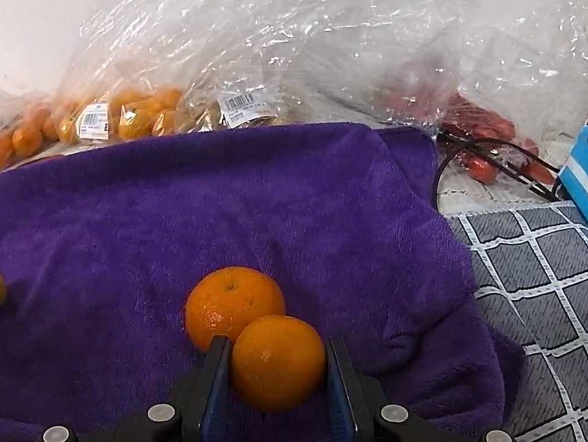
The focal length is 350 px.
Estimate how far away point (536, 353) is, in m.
0.127
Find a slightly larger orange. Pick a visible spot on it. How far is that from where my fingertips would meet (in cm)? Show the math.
Where the fingertips would meet: pixel (280, 355), depth ≈ 12.9 cm
Slightly larger orange: pixel (234, 305), depth ≈ 13.2 cm
Forward = object depth - fingertip depth = 13.2 - 12.9 = 0.3 cm
Right of the fingertips ≈ -1.8 cm
Down from the fingertips ≈ -1.9 cm
Total distance = sqrt(forward^2 + right^2 + down^2) = sqrt(0.3^2 + (-1.8)^2 + (-1.9)^2) = 2.6 cm
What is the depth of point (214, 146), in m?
0.234
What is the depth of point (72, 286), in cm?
17.9
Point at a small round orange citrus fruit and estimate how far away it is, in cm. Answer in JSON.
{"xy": [278, 362], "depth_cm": 10.0}
